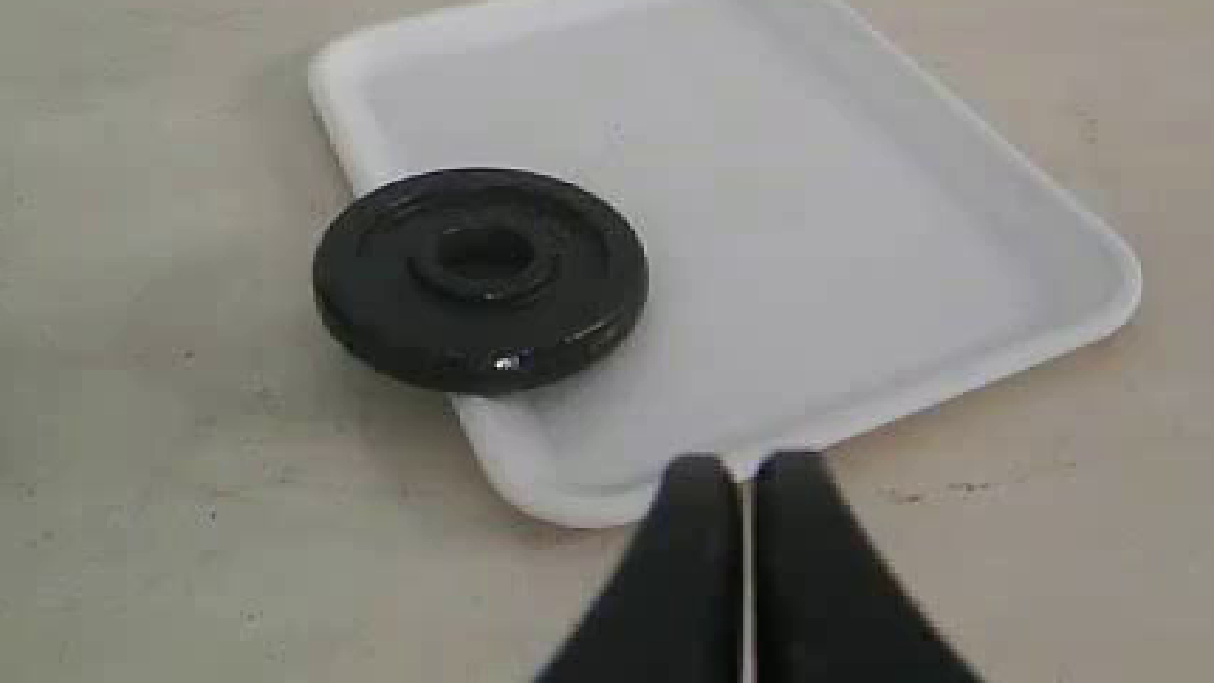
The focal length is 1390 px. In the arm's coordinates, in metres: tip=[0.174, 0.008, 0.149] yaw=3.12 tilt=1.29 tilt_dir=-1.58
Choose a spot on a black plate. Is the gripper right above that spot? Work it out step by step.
Black plate: pixel (540, 314)
Going straight down, the gripper lands: below the image
Error right in the image ≈ -0.056 m
Error up in the image ≈ 0.203 m
Image right, in the arm's axes = (cos(yaw), sin(yaw)) = (cos(3.12), sin(3.12)) = (-1.000, 0.022)
Image up, in the arm's axes = (-sin(yaw), cos(yaw)) = (-0.022, -1.000)
Move = error right × image right + error up × image up = -0.056 × (-1.000, 0.022) + 0.203 × (-0.022, -1.000) = (0.052, -0.204) m
Goal = tip + move = (0.174, 0.008) + (0.052, -0.204) = (0.226, -0.196) m
Length of the move = √(0.052² + (-0.204)²) = 0.211 m
Lined up (within 0.02 m)? 0.211 ≥ 0.02, so no
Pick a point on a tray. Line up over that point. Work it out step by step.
Tray: pixel (817, 162)
Going straight down, the gripper lands: below the image
Error right in the image ≈ 0.022 m
Error up in the image ≈ 0.305 m
Image right, in the arm's axes = (cos(yaw), sin(yaw)) = (cos(3.12), sin(3.12)) = (-1.000, 0.022)
Image up, in the arm's axes = (-sin(yaw), cos(yaw)) = (-0.022, -1.000)
Move = error right × image right + error up × image up = 0.022 × (-1.000, 0.022) + 0.305 × (-0.022, -1.000) = (-0.029, -0.305) m
Goal = tip + move = (0.174, 0.008) + (-0.029, -0.305) = (0.145, -0.297) m
Length of the move = √((-0.029)² + (-0.305)²) = 0.306 m
Already lined up (within 0.02 m)? 0.306 ≥ 0.02, so no
